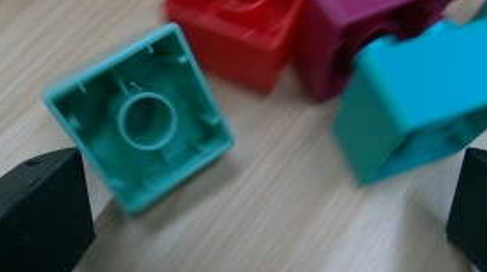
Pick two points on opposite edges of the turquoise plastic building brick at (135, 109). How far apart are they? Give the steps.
True span ≈ 3.3 cm
Opposite edges: (107, 56), (175, 184)
Span in pixels = √((175 - 107)² + (184 - 56)²) = 145 px
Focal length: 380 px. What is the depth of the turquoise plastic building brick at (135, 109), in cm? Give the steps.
Depth = focal length · true span / span in pixels = 380 · 3.3 / 145 = 8.6 cm
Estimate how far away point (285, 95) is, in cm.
11.1
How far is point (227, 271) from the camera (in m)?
0.09
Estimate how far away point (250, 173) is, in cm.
10.2
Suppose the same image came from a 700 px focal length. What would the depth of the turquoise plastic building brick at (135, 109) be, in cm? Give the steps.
Depth = focal length · true span / span in pixels = 700 · 3.3 / 145 = 15.9 cm
